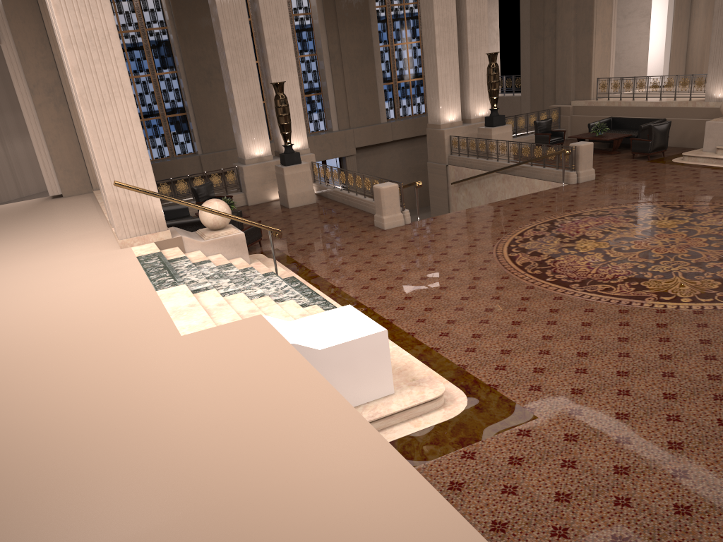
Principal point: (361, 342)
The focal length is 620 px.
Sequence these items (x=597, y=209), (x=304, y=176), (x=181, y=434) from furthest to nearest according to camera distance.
(x=304, y=176), (x=597, y=209), (x=181, y=434)

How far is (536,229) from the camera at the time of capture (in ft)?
35.7

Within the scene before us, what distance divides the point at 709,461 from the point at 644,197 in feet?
28.3

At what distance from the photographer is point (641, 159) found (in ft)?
50.1

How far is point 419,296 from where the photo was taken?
338 inches

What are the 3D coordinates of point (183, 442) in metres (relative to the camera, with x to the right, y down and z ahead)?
(-1.14, 0.64, 3.99)

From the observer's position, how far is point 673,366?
6.04 metres

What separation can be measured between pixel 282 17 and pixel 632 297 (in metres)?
11.5

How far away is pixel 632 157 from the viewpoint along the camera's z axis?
15.7 metres

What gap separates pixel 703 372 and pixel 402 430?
292 centimetres

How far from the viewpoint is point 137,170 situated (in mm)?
8778

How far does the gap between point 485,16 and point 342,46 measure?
6.85 meters

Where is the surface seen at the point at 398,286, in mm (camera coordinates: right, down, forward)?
(538, -806, 9026)

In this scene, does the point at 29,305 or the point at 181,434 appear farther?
the point at 29,305

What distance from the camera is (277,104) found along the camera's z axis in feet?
46.8

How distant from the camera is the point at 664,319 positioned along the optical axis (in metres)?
7.01

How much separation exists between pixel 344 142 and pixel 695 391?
19729 millimetres

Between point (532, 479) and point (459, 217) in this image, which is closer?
point (532, 479)

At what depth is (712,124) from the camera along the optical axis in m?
14.2

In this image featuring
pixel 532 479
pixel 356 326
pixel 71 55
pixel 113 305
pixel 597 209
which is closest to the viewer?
pixel 532 479

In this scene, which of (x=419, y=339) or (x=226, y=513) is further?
(x=419, y=339)

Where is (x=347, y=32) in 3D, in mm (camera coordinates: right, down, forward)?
(-519, -11139, 22323)

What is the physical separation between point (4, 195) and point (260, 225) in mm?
15165
